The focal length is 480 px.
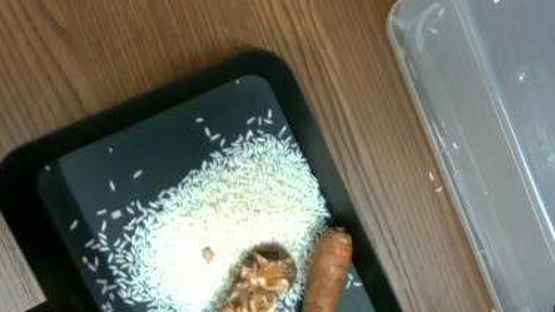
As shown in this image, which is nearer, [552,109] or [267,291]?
[267,291]

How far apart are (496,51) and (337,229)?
0.187 metres

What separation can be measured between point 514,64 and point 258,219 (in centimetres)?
23.1

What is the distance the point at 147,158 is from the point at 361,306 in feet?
0.605

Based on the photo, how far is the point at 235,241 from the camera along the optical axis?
1.103ft

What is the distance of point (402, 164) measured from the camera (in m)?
0.356

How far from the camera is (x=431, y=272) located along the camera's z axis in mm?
358

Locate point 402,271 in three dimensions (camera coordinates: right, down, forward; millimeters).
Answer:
(94, 86, 355)

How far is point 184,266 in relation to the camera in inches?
13.07

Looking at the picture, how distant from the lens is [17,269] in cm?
31.9

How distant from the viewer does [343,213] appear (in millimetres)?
344

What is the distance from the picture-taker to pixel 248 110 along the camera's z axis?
34.0 centimetres

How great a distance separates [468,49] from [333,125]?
0.116 meters

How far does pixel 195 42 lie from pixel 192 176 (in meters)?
0.092

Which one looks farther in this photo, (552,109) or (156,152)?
(552,109)

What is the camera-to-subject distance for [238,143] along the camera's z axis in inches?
13.31

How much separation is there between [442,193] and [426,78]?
0.089 m

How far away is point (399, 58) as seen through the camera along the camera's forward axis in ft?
1.162

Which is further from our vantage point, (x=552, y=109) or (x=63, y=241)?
(x=552, y=109)

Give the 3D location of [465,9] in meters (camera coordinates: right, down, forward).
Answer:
(0.103, -0.080, 0.256)

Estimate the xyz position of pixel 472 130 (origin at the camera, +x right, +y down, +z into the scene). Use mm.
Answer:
(135, -18, 323)
